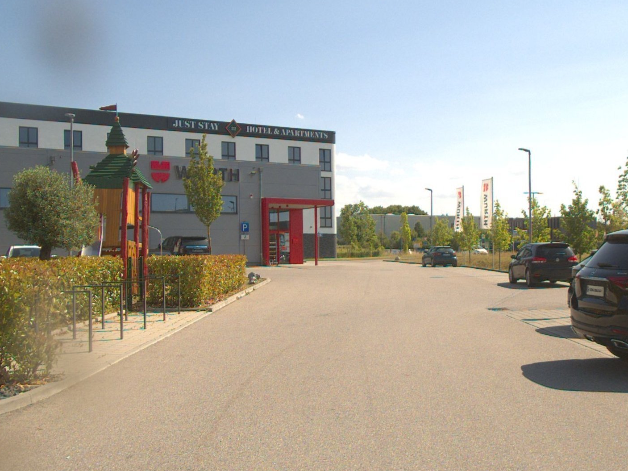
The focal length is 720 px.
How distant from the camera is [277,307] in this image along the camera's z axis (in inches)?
672

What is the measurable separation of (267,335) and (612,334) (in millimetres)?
5625

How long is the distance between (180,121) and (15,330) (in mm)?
71771

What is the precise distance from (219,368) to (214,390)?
119cm

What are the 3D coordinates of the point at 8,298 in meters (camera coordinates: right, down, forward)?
(-3.05, 0.60, 7.26)

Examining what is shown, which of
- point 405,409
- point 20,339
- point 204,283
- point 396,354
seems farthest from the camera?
point 204,283

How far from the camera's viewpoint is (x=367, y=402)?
691 cm

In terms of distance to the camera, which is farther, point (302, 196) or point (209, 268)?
point (302, 196)

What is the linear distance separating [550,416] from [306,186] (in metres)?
44.5

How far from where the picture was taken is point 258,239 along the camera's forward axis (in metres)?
48.5

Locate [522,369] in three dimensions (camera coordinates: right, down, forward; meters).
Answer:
(2.53, 1.55, 8.69)

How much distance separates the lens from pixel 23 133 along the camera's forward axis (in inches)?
2751

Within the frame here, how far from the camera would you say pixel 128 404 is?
6.62 metres

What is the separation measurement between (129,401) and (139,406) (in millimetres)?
260

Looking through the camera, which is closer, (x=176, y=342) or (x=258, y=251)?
(x=176, y=342)

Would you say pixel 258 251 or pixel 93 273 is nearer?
pixel 93 273

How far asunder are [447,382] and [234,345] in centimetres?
383

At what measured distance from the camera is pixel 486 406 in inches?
264

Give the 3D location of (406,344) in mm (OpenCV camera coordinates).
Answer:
(1386, 1559, 10773)

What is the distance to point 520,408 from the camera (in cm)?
663

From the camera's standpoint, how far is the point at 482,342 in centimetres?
1110

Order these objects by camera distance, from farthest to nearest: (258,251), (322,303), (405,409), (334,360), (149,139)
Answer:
(149,139)
(258,251)
(322,303)
(334,360)
(405,409)

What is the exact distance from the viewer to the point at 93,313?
14.0 m
